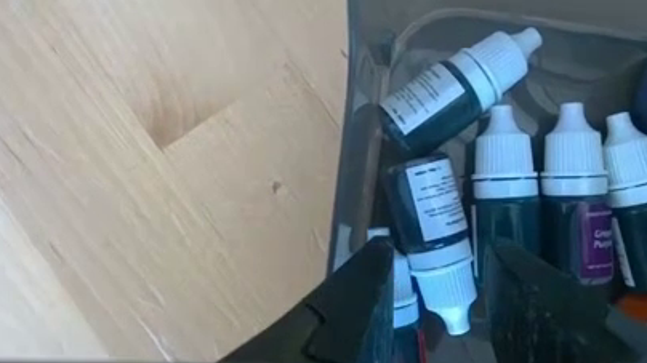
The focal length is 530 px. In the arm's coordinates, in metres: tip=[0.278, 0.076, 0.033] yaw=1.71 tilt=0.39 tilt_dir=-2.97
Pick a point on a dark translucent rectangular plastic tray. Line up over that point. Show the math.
Dark translucent rectangular plastic tray: pixel (362, 103)
Spot straight below the gripper: (434, 254)
Gap right in the image ≈ -0.019 m
Gap up in the image ≈ 0.042 m
Image right, in the arm's axes = (cos(yaw), sin(yaw)) = (cos(1.71), sin(1.71)) = (-0.139, 0.990)
Image up, in the arm's axes = (-sin(yaw), cos(yaw)) = (-0.990, -0.139)
Move = gap right × image right + gap up × image up = -0.019 × (-0.139, 0.990) + 0.042 × (-0.990, -0.139) = (-0.039, -0.025) m
Target = tip + move = (0.278, 0.076) + (-0.039, -0.025) = (0.239, 0.051) m
Distance to move = √((-0.039)² + (-0.025)²) = 0.046 m
Lined up before moving (within 0.02 m)? 0.046 ≥ 0.02, so no
